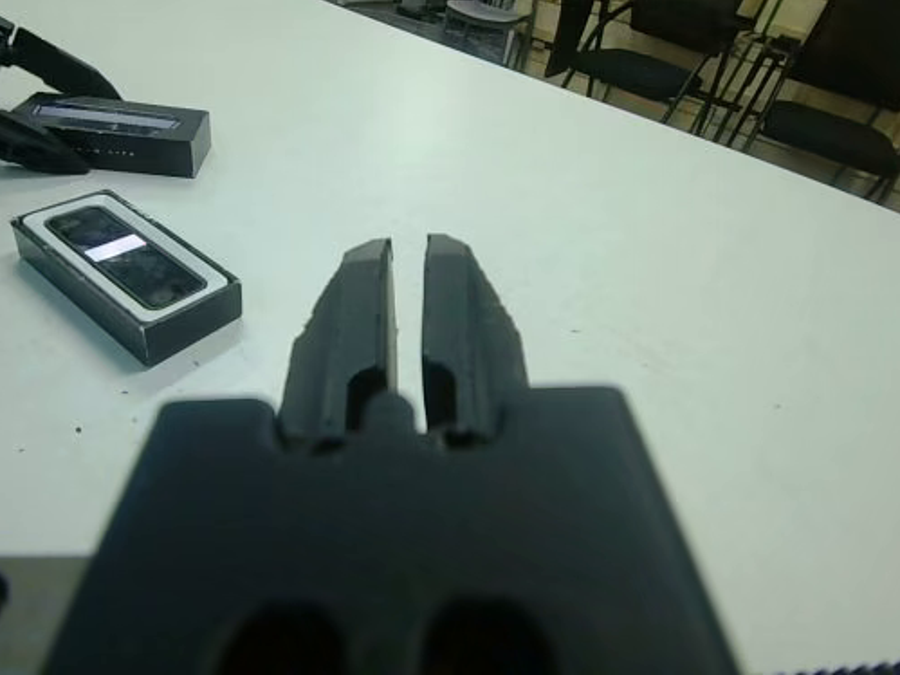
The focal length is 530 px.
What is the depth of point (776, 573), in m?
0.192
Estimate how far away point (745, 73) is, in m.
2.199
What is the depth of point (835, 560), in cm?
19.9
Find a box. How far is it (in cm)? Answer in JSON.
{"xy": [137, 278], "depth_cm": 23.1}
